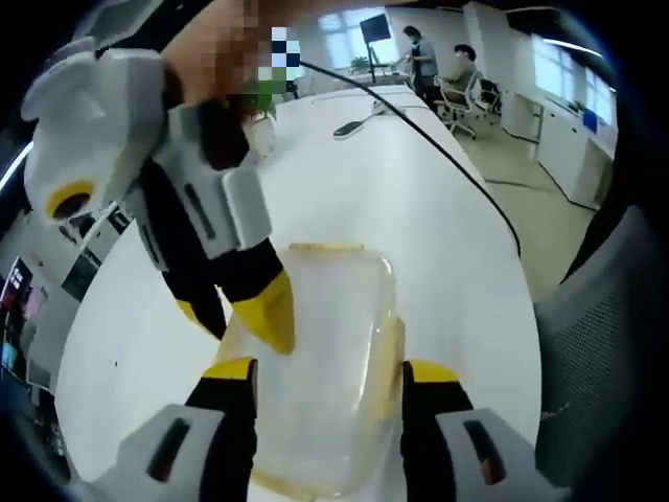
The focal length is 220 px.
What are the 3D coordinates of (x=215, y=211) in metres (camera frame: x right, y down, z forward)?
(-0.044, -0.018, 0.075)

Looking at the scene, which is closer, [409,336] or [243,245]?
[243,245]

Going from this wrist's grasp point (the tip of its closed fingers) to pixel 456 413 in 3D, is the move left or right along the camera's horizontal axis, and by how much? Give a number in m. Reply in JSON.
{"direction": "right", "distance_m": 0.044}

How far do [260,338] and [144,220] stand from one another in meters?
0.098

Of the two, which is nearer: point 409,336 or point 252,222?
point 252,222

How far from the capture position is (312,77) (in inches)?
141.80

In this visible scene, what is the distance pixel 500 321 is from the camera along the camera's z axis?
0.165 metres

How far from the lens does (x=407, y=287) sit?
216mm

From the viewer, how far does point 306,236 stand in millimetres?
297

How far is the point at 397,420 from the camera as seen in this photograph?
137 millimetres

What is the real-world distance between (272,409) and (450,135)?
63.5cm

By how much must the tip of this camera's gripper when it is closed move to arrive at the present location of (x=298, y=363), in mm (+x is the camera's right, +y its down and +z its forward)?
(-28, 47, 65)

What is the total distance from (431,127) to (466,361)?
0.582 meters

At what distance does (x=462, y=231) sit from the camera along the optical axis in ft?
0.800

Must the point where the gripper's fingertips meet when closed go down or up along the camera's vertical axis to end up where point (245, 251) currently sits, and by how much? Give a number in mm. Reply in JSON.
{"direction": "up", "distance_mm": 54}

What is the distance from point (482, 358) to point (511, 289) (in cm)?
8.8

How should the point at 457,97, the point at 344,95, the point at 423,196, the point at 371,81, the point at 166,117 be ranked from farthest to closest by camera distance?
the point at 371,81 > the point at 457,97 > the point at 344,95 > the point at 423,196 > the point at 166,117

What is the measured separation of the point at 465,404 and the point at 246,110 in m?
0.157

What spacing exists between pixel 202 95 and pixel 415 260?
0.778 ft

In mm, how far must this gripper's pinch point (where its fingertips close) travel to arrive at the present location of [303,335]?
90

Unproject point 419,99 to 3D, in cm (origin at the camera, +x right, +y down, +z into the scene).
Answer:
(38.6, -69.7, 72.5)

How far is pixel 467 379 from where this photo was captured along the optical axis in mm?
143

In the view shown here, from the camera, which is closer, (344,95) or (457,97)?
(344,95)

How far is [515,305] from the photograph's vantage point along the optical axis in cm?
16.8

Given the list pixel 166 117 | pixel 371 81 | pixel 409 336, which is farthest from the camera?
pixel 371 81

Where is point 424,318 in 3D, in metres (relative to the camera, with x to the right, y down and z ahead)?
(0.088, 0.056, 0.190)

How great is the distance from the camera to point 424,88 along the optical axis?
6.681ft
